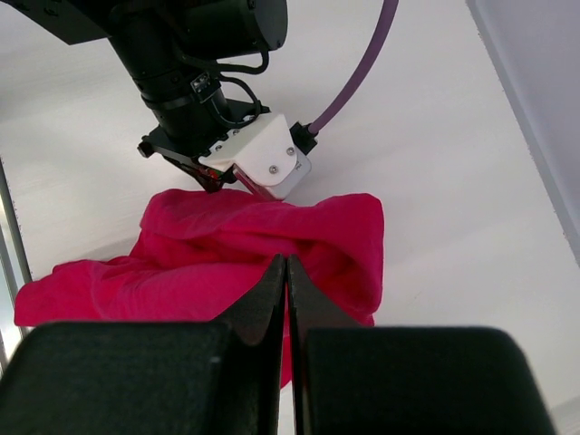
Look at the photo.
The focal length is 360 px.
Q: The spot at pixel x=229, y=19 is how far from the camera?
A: Somewhere near 19.8 centimetres.
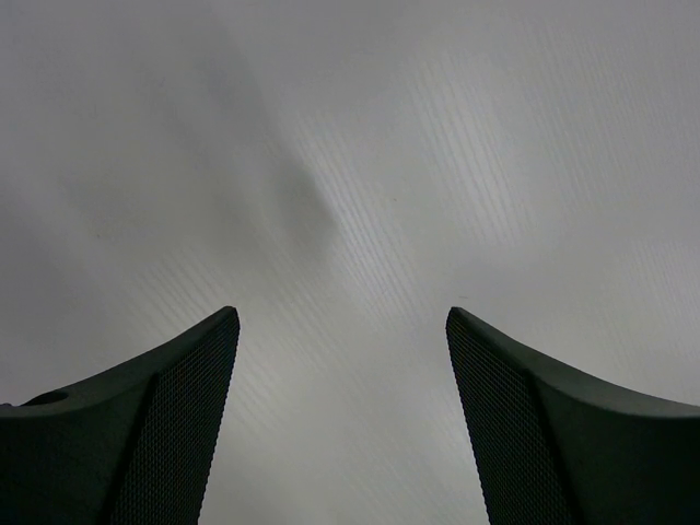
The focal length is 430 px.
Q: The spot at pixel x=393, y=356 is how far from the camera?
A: Somewhere near 26.4 centimetres.
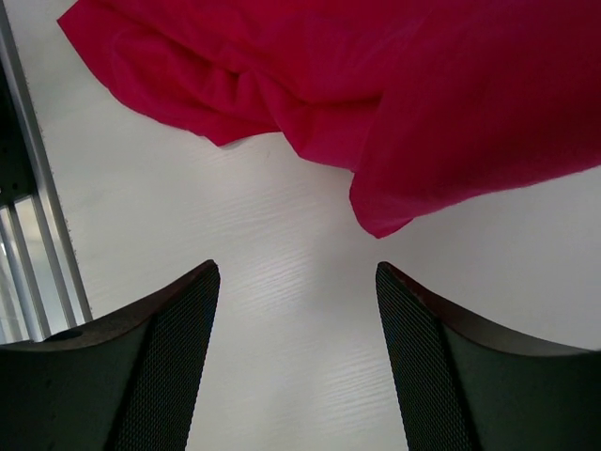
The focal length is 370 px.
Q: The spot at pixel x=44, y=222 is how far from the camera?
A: Somewhere near 37.4 centimetres.
